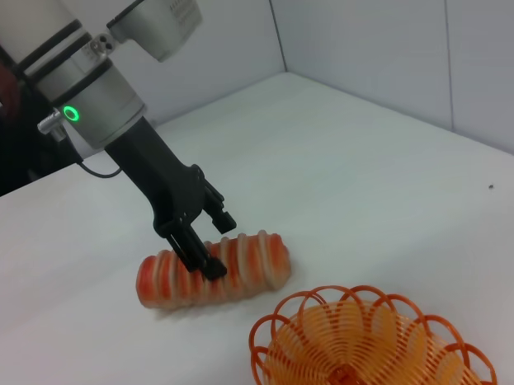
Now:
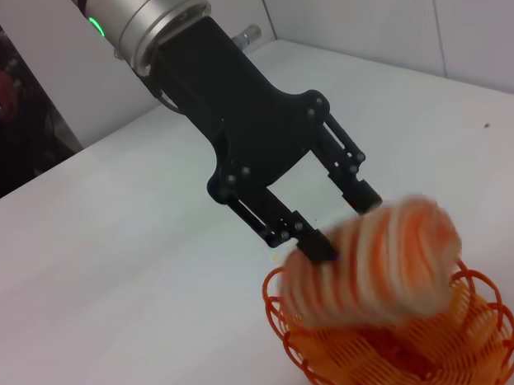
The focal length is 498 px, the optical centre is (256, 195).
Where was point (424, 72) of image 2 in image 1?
[430, 123]
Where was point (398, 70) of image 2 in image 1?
[405, 118]
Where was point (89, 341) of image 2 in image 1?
[62, 365]
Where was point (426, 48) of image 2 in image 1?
[434, 100]
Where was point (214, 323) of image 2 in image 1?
[194, 361]
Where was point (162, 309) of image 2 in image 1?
[141, 339]
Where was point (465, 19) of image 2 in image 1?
[477, 78]
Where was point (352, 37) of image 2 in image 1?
[362, 80]
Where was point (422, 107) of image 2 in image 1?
[426, 159]
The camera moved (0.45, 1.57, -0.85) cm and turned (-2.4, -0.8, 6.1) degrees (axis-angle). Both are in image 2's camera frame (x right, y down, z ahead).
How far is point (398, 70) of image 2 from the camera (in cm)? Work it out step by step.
Match in image 1: (405, 118)
Lens distortion: small
Corrected for the turn = (405, 118) rotated by (2.4, 0.8, -6.1) degrees = (404, 80)
Parallax in y = 80 - 70 = 10 px
Pixels from centre = 80 - 195 = -115 px
Depth = (focal length * move down - pixels from centre * move ahead) / parallax = (498 * 1.57 - (-115) * (-0.85)) / 10 = (781.86 - 97.75) / 10 = 684.11 / 10 = 68.4 cm
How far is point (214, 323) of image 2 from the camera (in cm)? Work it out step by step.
Match in image 1: (194, 361)
Lens distortion: small
Corrected for the turn = (194, 361) rotated by (2.4, 0.8, -6.1) degrees = (218, 343)
Parallax in y = 343 - 323 = 20 px
Pixels from centre = 343 - 195 = 148 px
Depth = (focal length * move down - pixels from centre * move ahead) / parallax = (498 * 1.57 - 148 * (-0.85)) / 20 = (781.86 - (-125.8)) / 20 = 907.66 / 20 = 45.4 cm
